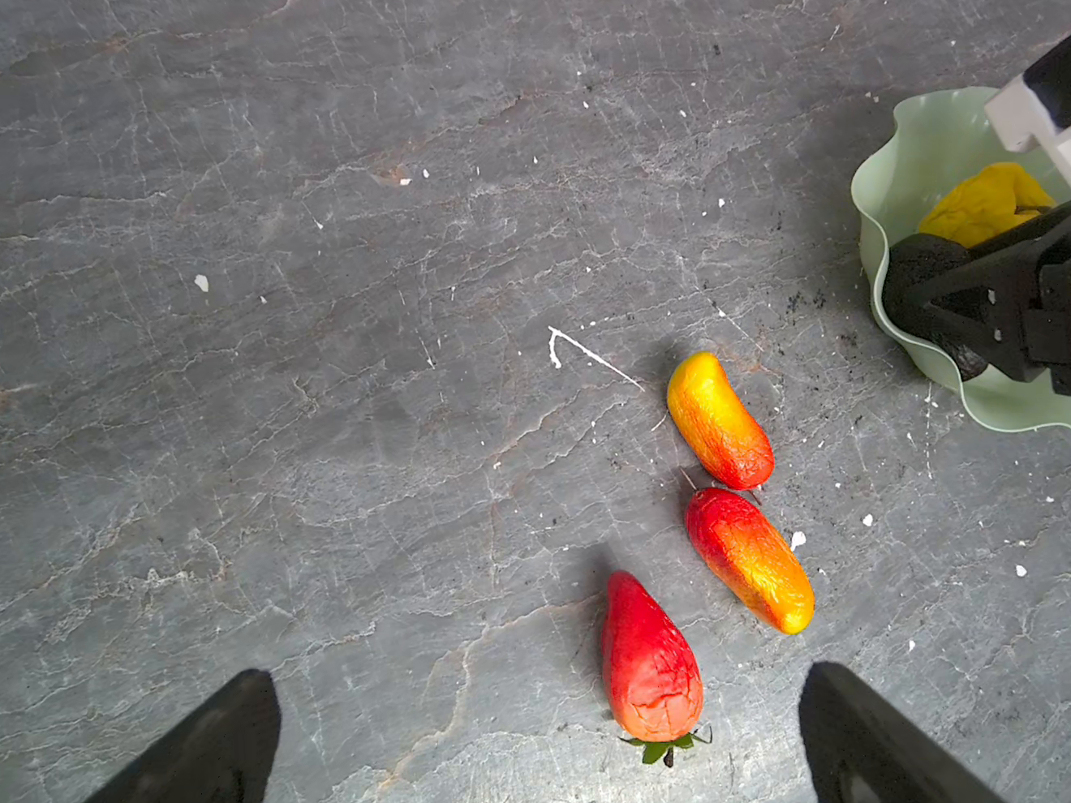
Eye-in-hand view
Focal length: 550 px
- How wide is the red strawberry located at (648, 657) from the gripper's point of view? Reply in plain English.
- The true width of the red strawberry located at (648, 657) is 4.3 centimeters.
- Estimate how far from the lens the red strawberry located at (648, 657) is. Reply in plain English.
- The red strawberry located at (648, 657) is at a depth of 26.0 centimeters.
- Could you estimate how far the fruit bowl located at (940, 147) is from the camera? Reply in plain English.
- The estimated depth of the fruit bowl located at (940, 147) from the camera is 37.5 centimeters.
